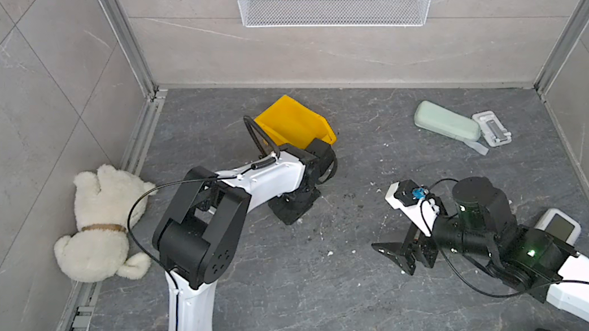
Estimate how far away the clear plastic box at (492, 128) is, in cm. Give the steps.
Opposite edges: (481, 111), (504, 146)
Real span ≈ 11.3 cm
Span in the image = √((504 - 481)² + (146 - 111)²) = 42 px
Focal length ≈ 410 px
Depth = focal length · real span / span in the image = 410 · 11.3 / 42 = 110.3 cm
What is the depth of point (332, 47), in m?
1.161
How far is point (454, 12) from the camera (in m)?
1.071
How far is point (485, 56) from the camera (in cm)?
119.5
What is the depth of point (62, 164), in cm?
86.7
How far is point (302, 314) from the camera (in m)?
0.828
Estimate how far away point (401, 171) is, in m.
1.049
